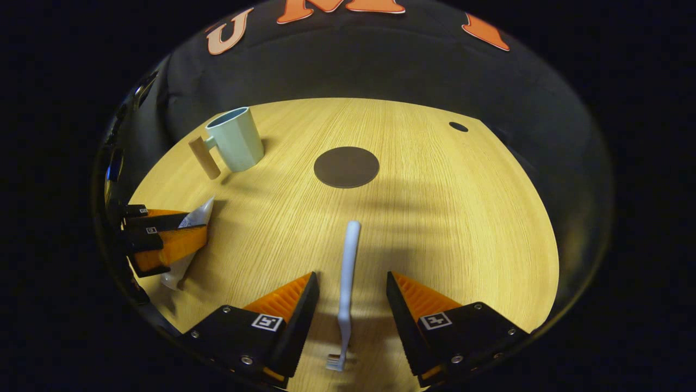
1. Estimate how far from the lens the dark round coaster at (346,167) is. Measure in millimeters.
The depth is 235 mm.
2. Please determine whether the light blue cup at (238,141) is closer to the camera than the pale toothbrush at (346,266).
No
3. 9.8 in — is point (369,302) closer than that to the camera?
Yes
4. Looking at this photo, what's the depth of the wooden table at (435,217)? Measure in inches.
It's roughly 7.1 in from the lens.
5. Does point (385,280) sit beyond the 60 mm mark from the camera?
Yes
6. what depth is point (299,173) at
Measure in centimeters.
23.0 cm, roughly.
